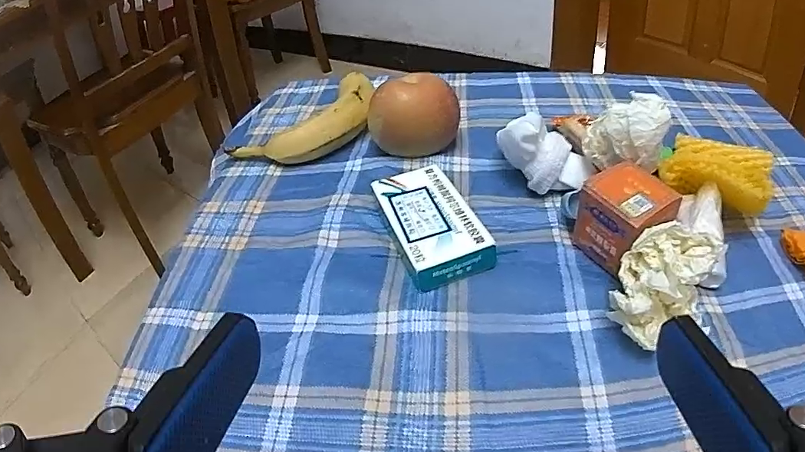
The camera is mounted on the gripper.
Input: What is the depth value of the teal-and-white box at [438, 233], in millimetres?
Output: 274
Input: Find the true width of the teal-and-white box at [438, 233]. Use millimetres.
Output: 50
